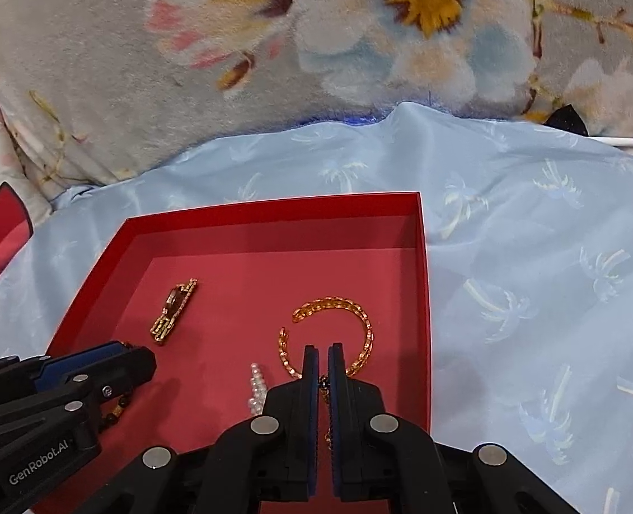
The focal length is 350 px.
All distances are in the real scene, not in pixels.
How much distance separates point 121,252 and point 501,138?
1.154ft

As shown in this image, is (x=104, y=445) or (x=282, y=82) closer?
(x=104, y=445)

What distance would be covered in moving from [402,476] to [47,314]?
1.206ft

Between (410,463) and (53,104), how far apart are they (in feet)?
1.728

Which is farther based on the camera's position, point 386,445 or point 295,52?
point 295,52

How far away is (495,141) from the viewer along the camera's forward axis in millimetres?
272

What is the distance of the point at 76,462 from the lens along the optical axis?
0.070m

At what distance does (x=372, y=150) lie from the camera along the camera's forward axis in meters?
0.294

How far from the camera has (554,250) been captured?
0.639ft

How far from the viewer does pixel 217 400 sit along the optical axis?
19.2cm

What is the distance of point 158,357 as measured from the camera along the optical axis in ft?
0.725

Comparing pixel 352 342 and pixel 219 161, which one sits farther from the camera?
pixel 219 161

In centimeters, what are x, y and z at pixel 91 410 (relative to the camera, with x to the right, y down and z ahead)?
(-8.4, 5.6, 10.0)

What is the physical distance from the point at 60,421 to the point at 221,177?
290 millimetres

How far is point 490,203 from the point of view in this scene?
22.8 centimetres

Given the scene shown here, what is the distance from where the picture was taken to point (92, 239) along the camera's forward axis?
0.335 metres

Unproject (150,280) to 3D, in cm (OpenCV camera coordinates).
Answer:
(-14.5, 1.9, 27.9)
